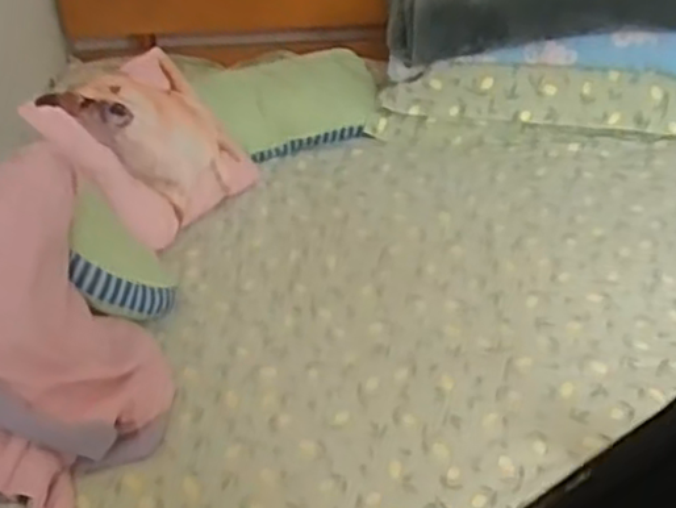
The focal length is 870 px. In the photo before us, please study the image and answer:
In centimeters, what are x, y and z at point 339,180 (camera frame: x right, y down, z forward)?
(0.3, -12.5, 162.5)

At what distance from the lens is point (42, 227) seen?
3.580 feet

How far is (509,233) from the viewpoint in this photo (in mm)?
1448

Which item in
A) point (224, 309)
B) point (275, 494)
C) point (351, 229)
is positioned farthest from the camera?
point (351, 229)

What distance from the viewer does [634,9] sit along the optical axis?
1.568 m

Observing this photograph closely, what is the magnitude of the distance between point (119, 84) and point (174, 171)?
171 mm

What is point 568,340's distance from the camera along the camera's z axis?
1.237 meters

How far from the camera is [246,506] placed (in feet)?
3.288

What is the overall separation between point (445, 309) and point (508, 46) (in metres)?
0.553

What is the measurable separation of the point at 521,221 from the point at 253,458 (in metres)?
0.652

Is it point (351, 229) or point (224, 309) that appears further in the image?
point (351, 229)

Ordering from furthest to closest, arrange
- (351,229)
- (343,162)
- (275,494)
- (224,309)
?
1. (343,162)
2. (351,229)
3. (224,309)
4. (275,494)

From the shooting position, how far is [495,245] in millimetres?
1420

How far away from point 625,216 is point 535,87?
304mm

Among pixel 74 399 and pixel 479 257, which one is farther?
pixel 479 257

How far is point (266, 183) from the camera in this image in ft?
5.301

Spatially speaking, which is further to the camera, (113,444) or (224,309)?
(224,309)

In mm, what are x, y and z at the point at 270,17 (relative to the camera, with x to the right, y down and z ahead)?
(-147, -498, 2000)

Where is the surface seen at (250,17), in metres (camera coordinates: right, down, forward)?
(-0.190, -0.500, 2.007)

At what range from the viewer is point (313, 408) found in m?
1.143

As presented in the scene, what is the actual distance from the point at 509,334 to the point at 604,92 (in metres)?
0.586

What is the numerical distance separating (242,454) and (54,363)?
0.261 metres

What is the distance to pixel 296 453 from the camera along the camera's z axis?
1.075 m
